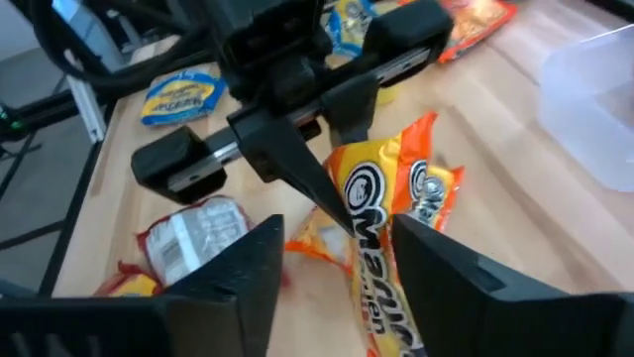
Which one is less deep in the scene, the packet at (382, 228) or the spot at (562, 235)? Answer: The packet at (382, 228) is nearer.
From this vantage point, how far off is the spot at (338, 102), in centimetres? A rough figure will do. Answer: 17 cm from the camera.
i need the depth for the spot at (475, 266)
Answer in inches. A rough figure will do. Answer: Around 3 in.
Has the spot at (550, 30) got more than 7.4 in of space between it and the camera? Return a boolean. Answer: True
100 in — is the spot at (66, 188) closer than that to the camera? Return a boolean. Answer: True
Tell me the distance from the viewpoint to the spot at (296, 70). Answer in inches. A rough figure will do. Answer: About 6 in from the camera.
